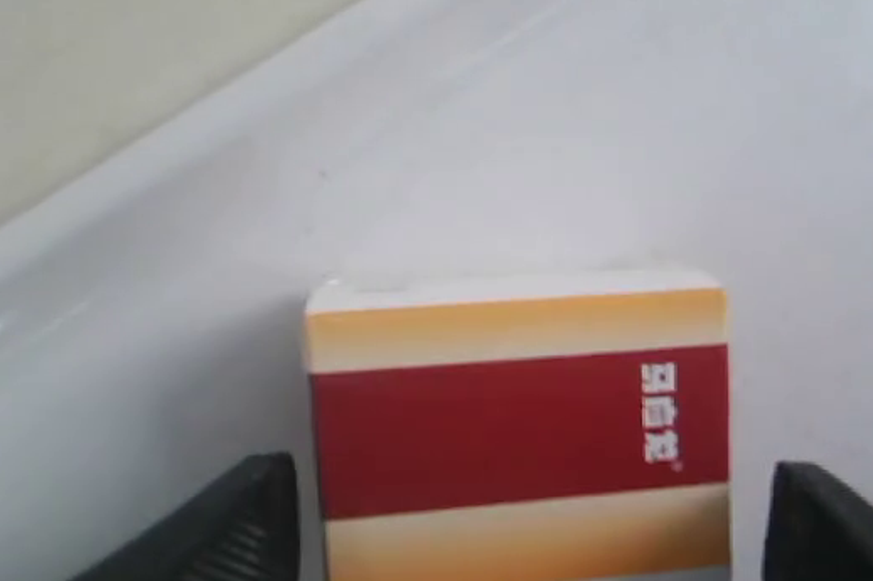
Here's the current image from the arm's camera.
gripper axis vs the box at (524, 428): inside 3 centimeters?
yes
